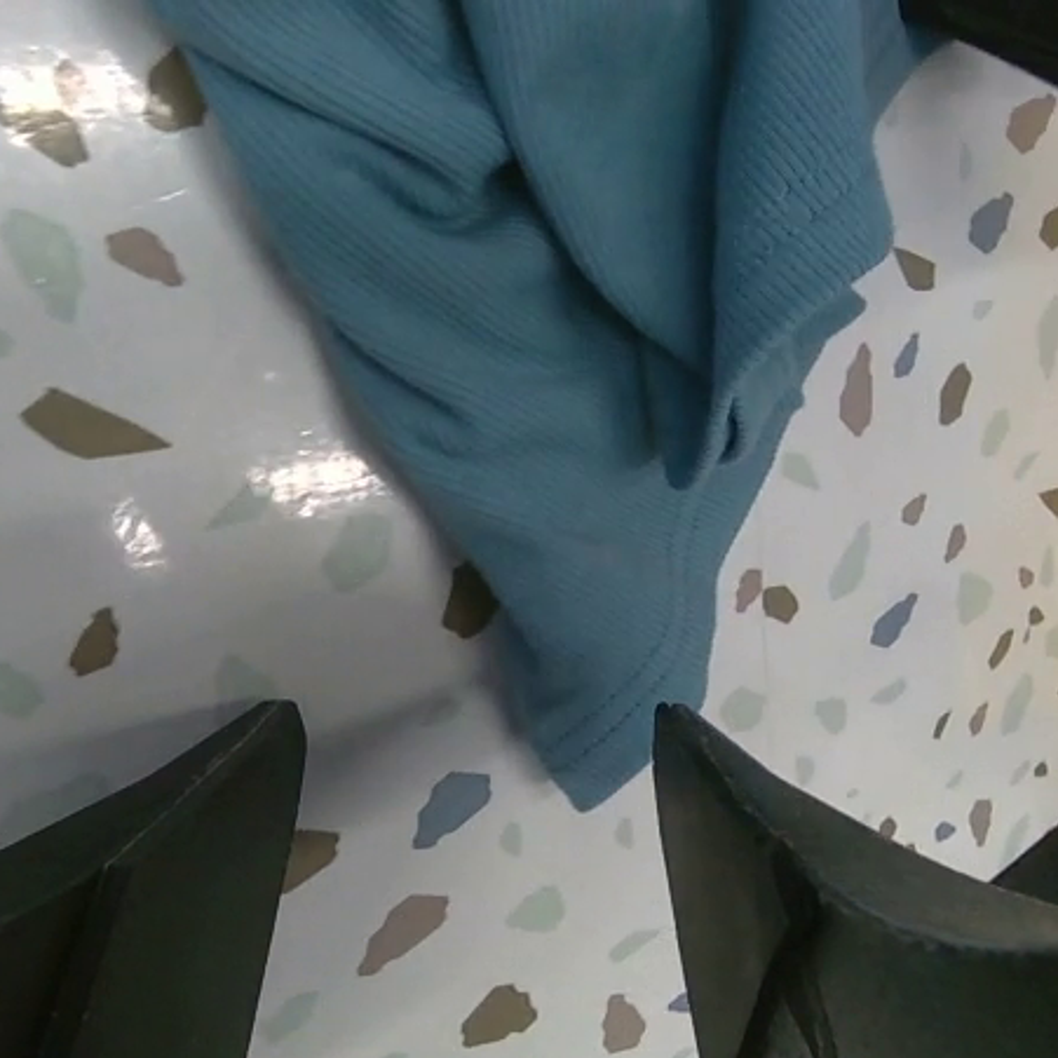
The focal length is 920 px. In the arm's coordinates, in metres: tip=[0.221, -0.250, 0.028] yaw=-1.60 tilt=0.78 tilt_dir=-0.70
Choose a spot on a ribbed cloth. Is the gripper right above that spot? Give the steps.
Ribbed cloth: at (580, 228)
Where the gripper would land: (417, 681)
Offset right in the picture ≈ 0.019 m
Offset up in the picture ≈ 0.077 m
Picture right, in the arm's axes = (cos(yaw), sin(yaw)) = (cos(-1.60), sin(-1.60)) = (-0.029, -1.000)
Picture up, in the arm's axes = (-sin(yaw), cos(yaw)) = (1.000, -0.029)
Move = offset right × picture right + offset up × picture up = 0.019 × (-0.029, -1.000) + 0.077 × (1.000, -0.029) = (0.076, -0.021) m
Target = tip + move = (0.221, -0.250) + (0.076, -0.021) = (0.297, -0.271) m
Distance to move = √(0.076² + (-0.021)²) = 0.079 m
Lined up (within 0.02 m)? 0.079 ≥ 0.02, so no
